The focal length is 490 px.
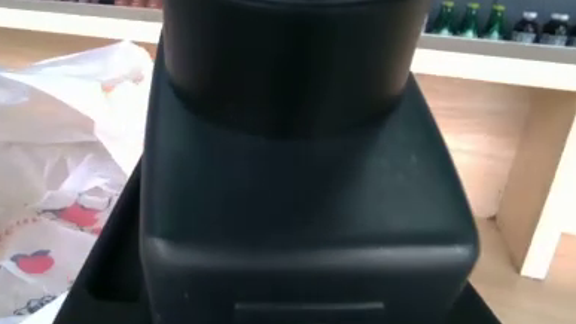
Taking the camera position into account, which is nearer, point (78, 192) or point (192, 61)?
point (192, 61)

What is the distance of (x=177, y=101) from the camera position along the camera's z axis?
2.62 inches

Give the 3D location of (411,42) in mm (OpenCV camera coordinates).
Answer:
(15, -15, 64)

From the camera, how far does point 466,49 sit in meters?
0.413

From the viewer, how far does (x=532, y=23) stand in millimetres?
1647

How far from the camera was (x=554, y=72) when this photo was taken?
1.285ft

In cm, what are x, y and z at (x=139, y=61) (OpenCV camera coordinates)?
(-12.5, -8.4, 39.8)

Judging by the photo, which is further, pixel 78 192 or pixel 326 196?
pixel 78 192

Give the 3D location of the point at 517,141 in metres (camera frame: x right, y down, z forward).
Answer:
(0.217, -0.019, 0.502)

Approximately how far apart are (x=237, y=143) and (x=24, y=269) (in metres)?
0.374

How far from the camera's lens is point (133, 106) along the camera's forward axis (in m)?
0.376

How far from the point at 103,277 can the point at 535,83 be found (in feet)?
1.288

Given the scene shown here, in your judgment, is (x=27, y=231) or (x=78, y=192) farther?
(x=78, y=192)

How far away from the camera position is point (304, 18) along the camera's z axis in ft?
0.180

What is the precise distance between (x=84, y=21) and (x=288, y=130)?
47.1 centimetres

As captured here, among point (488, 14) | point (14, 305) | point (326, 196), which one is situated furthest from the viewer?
point (488, 14)

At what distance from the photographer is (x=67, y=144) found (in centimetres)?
50.9

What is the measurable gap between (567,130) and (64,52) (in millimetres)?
528

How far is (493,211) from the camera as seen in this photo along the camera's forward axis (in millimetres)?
533

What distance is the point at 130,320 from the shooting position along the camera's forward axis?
72 mm

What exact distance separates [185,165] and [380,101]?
0.026 meters

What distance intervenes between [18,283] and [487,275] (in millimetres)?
386

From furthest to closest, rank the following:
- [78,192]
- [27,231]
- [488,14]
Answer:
[488,14], [78,192], [27,231]
